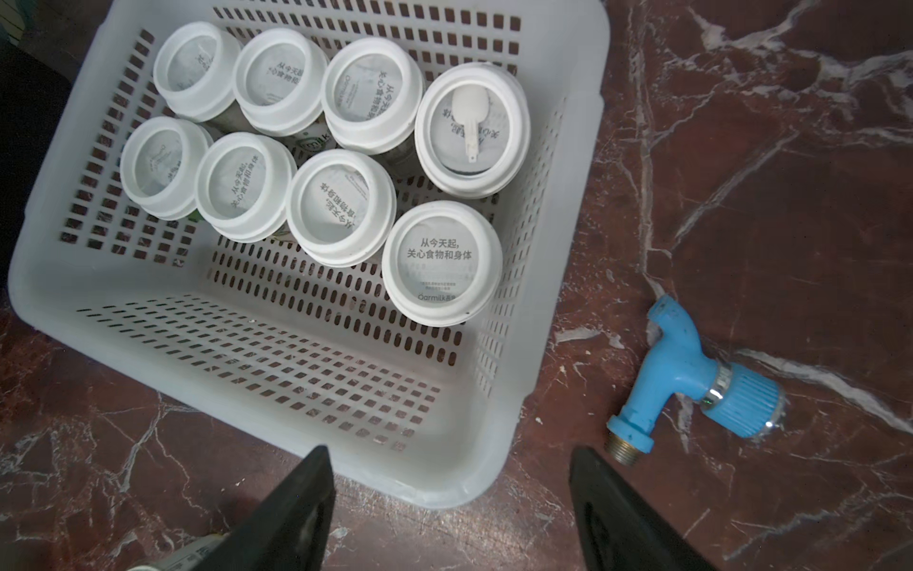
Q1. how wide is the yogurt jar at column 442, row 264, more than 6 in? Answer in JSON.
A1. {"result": false}

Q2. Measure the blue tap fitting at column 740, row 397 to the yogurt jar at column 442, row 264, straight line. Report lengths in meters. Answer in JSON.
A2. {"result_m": 0.193}

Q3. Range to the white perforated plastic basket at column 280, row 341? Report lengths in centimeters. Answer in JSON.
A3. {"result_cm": 25.4}

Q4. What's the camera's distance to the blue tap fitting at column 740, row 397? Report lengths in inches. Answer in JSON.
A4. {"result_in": 7.5}

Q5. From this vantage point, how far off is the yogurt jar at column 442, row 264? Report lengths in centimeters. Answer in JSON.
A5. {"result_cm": 19.6}

